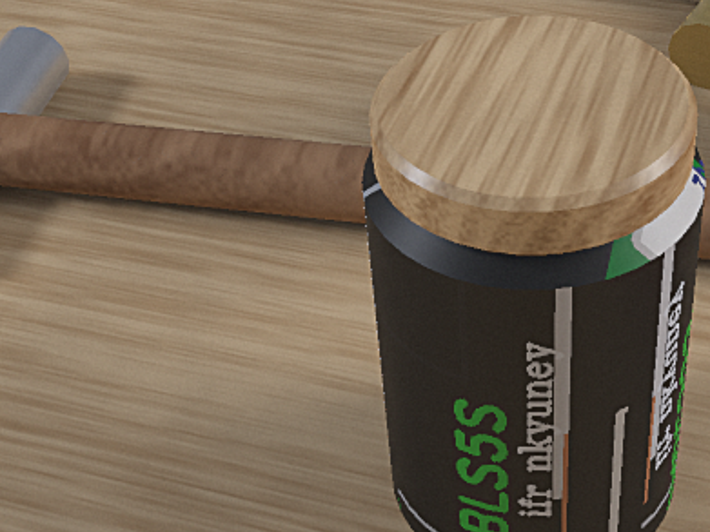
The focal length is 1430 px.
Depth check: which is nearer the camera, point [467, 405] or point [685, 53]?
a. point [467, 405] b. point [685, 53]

a.

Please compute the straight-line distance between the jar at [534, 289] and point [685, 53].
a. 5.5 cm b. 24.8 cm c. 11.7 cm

b.

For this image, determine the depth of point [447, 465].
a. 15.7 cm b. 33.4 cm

b.

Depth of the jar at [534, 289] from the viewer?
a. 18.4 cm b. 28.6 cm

b.

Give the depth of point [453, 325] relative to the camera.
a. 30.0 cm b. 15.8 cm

a.

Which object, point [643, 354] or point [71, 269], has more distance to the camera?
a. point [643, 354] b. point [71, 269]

b.

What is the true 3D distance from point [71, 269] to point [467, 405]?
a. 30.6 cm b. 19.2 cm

b.

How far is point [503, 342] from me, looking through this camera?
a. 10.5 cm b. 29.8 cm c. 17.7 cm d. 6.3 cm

b.

